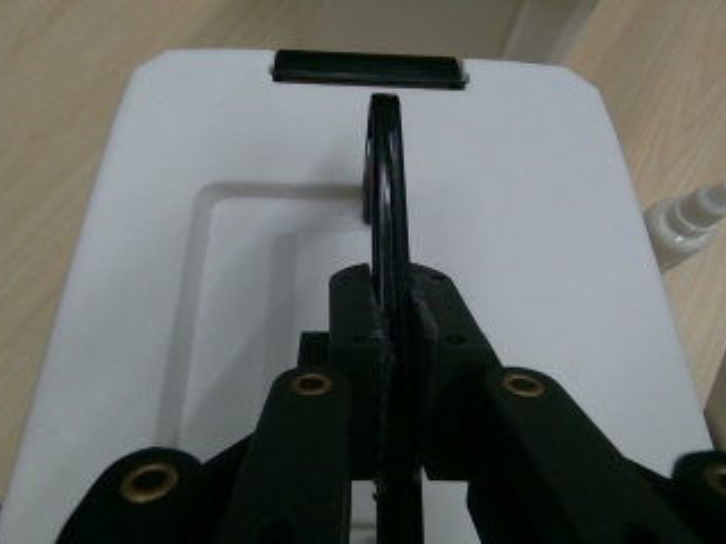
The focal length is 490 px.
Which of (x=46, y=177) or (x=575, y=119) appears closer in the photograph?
(x=575, y=119)

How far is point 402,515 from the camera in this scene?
0.272 feet

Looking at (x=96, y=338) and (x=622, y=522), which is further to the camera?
(x=96, y=338)

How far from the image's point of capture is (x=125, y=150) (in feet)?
0.53

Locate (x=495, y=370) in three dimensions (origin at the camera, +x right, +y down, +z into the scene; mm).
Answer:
(20, 15, 74)

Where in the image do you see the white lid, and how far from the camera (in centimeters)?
(203, 282), 14.7 centimeters

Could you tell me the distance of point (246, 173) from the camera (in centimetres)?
16.1

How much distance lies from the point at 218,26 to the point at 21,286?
0.22 metres

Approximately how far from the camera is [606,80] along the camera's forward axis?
1.126ft

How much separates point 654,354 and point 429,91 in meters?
0.11

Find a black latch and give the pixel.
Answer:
(368,69)

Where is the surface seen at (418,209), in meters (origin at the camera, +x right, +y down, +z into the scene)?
(0.017, -0.020, 0.158)

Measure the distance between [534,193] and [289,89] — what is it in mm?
94

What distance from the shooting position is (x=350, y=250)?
0.514 feet

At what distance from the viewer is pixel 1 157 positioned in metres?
0.30

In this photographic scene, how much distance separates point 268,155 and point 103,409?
93 millimetres

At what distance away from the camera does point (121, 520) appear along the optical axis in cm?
5.0

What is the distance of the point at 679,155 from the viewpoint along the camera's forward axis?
321mm

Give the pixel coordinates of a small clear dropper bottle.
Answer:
[690,223]

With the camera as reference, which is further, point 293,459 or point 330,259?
point 330,259
